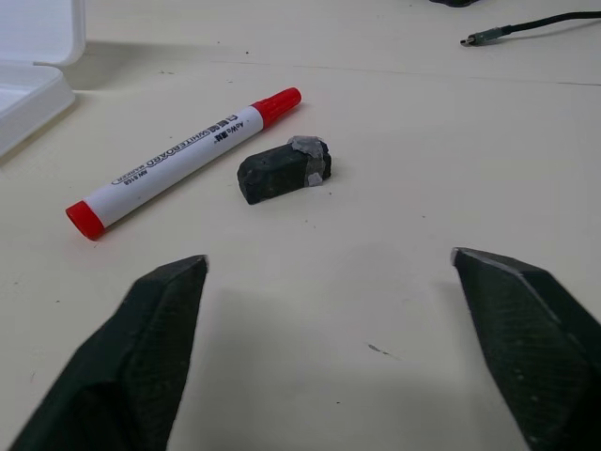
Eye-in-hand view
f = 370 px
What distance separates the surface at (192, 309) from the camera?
0.087 meters.
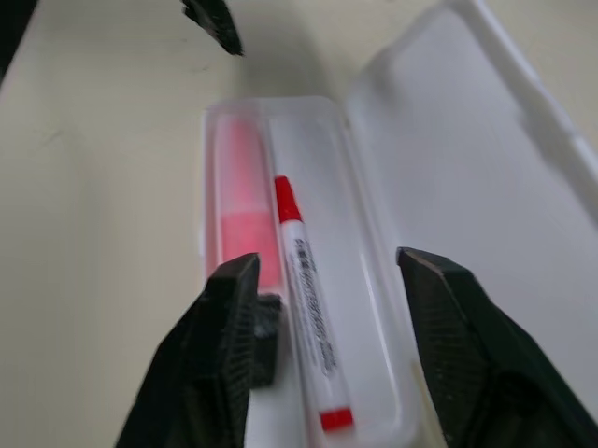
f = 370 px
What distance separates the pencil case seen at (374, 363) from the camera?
0.166 meters.
